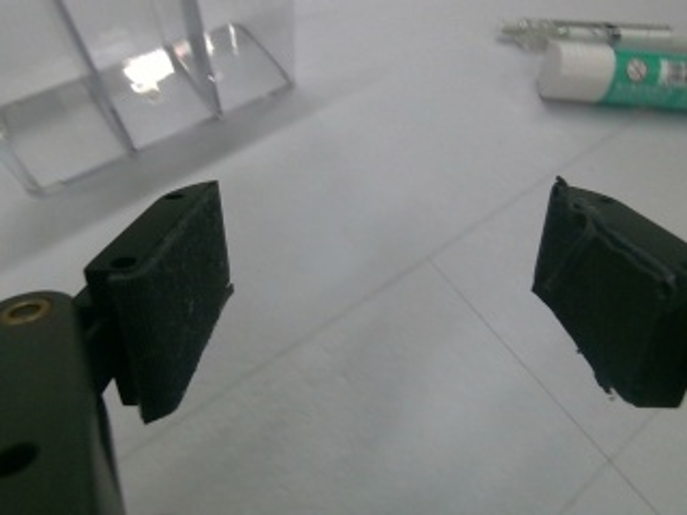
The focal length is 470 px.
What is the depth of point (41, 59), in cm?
21.8
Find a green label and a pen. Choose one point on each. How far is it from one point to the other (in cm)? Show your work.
Green label: pixel (666, 80), depth ≈ 21.5 cm
Pen: pixel (645, 37), depth ≈ 25.4 cm
Difference in the image plane ≈ 4.1 cm
Depth difference = 25.4 - 21.5 = 3.9 cm
Distance = √(difference in the image plane² + depth difference²) = √(4.1² + 3.9²) = 5.7 cm
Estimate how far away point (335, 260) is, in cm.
18.2
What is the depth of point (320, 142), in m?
0.21
